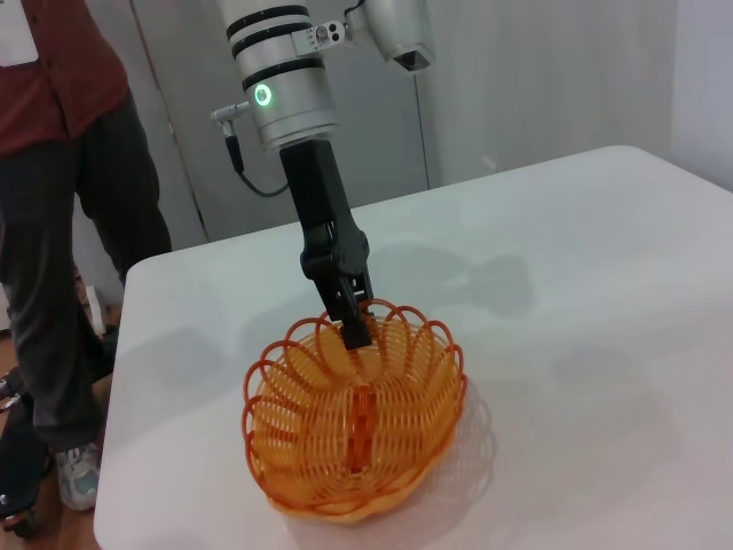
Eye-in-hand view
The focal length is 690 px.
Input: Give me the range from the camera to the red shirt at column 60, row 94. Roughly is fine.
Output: 122 centimetres
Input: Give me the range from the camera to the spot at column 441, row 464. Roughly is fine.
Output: 44 centimetres
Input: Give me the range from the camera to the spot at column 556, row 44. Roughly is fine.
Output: 105 centimetres
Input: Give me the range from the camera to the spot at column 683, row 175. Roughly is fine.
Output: 78 centimetres
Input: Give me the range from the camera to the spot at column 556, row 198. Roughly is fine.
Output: 77 centimetres
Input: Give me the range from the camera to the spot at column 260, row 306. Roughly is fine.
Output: 65 centimetres
